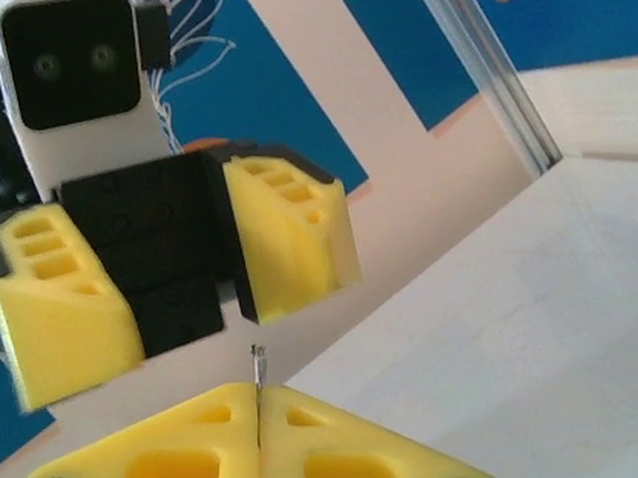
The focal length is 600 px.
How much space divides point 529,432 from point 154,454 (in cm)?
49.9

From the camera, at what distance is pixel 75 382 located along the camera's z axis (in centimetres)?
13.5

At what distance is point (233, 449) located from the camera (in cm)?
7.2

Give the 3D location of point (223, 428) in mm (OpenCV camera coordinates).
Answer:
(-12, 24, 77)

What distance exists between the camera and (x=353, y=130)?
2.756 ft

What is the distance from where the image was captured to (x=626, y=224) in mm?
668

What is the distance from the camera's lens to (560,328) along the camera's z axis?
0.593 m

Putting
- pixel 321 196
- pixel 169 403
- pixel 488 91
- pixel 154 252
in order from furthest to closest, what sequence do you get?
pixel 488 91
pixel 169 403
pixel 154 252
pixel 321 196

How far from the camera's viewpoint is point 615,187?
0.737m

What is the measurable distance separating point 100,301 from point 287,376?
29.85 inches

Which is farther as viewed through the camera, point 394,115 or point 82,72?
point 394,115

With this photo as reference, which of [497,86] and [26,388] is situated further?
[497,86]

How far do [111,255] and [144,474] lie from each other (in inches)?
5.58

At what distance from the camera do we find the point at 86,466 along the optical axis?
6.6 centimetres

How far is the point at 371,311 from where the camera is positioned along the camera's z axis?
896mm

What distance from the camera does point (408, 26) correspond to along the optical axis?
0.838 meters

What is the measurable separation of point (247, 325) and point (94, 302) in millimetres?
715

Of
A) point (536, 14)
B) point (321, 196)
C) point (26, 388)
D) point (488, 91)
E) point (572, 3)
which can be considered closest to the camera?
point (26, 388)

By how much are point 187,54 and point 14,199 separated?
0.554m

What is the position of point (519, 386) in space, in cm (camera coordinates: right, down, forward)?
(17.5, 13.0, 56.2)

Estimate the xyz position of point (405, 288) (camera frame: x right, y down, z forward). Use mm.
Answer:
(113, 65, 822)

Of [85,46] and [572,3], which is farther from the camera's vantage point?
[572,3]

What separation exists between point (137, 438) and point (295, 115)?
76.4cm
